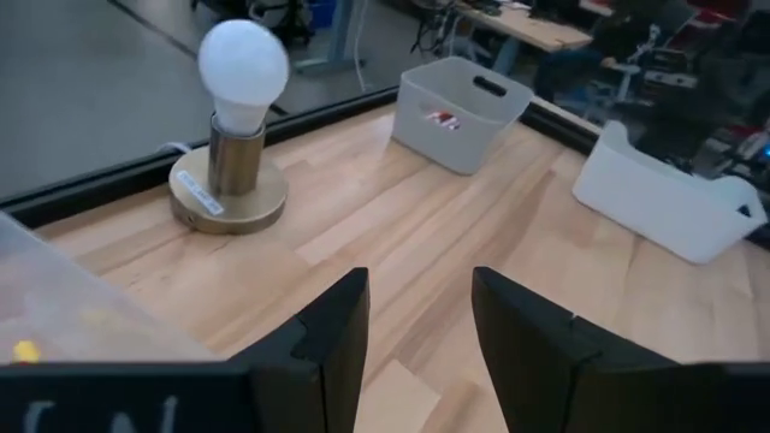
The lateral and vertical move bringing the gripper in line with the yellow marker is 21.6cm to the left and 8.8cm down.
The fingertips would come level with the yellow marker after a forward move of 8.4cm.
